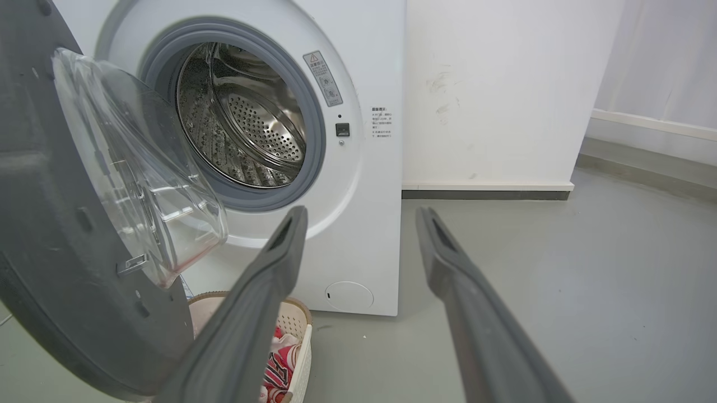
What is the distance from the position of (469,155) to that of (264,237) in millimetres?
825

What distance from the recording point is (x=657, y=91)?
46.93 inches

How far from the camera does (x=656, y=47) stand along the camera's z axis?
1120mm

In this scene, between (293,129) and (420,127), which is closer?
(293,129)

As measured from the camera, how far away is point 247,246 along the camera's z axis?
23.29 inches

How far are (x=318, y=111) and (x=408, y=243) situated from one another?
601 mm

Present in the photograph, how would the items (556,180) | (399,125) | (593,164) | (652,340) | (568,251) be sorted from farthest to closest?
1. (593,164)
2. (556,180)
3. (568,251)
4. (652,340)
5. (399,125)

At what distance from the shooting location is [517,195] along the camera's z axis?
1.103 m

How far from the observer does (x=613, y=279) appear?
0.736m

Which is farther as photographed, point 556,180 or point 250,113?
point 556,180

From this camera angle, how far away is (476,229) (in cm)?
97.7

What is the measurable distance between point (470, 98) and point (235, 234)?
862mm

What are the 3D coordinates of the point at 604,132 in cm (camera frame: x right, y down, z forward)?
(128.0, -33.7, 137.3)

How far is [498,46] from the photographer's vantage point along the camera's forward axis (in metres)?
0.866

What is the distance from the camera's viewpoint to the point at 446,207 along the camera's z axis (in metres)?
1.103

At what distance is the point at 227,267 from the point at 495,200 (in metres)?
1.012

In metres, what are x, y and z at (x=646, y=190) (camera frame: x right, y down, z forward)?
(1.212, -0.035, 1.095)

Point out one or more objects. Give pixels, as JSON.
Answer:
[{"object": "door", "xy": [56, 235]}]
